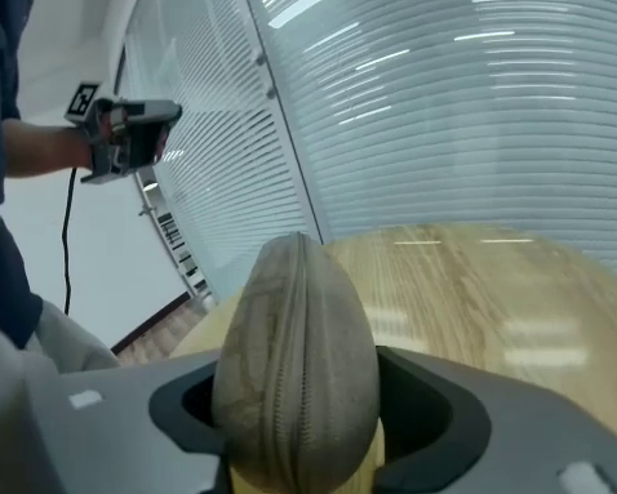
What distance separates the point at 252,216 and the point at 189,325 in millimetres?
1488

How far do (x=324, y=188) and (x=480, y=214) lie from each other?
0.345 m

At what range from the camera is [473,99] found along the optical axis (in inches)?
8.40

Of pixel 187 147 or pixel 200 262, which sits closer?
pixel 187 147

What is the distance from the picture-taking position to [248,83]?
17.04 inches

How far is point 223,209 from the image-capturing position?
77.6 centimetres

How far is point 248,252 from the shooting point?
32.08 inches

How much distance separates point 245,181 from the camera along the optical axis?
61.8cm

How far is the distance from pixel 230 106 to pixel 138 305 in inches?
83.90

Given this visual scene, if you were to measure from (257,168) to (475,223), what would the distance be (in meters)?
0.573

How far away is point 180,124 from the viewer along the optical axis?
701mm

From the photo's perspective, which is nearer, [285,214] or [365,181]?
[365,181]

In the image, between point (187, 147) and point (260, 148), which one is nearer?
point (260, 148)

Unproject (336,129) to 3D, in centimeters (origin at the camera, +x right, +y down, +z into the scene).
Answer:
(5.8, -25.3, 38.1)

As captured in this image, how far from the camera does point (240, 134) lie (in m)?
0.536

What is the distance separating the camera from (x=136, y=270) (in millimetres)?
1620

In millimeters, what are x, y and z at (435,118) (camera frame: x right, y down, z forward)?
(218, -226, 266)

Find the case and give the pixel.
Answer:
(294, 350)
